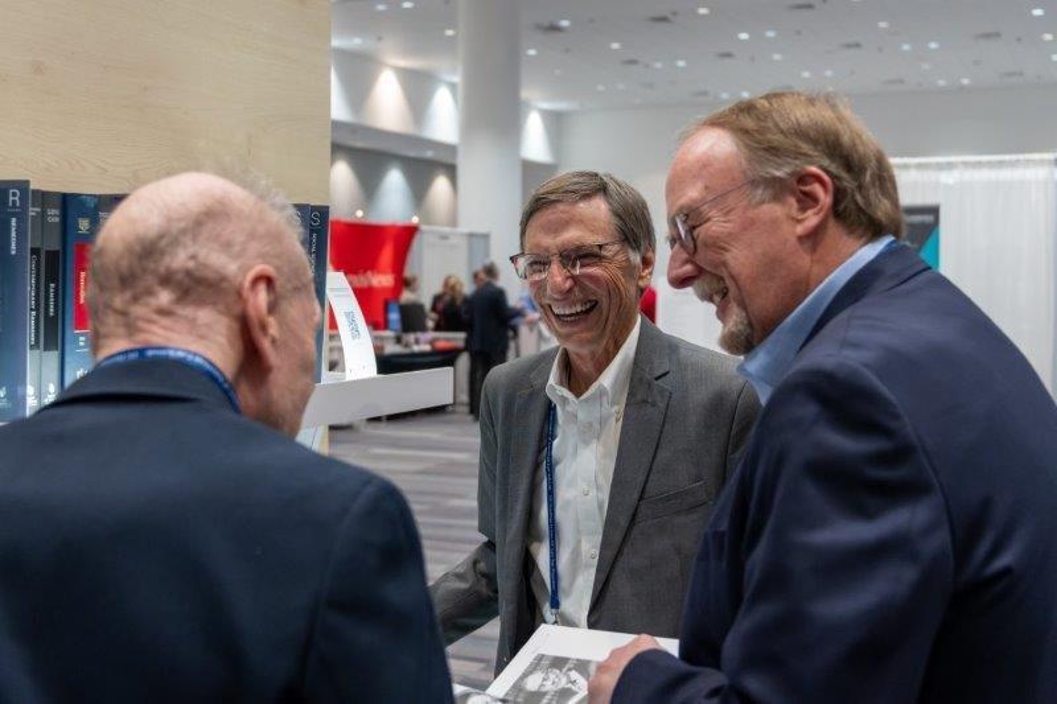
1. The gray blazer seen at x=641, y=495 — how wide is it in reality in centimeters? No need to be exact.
48 cm
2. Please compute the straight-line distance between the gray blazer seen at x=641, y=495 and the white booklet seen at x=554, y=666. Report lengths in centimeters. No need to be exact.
32 cm
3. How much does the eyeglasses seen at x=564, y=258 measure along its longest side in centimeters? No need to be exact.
14 cm
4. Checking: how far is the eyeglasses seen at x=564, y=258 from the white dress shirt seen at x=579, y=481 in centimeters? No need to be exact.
28 cm
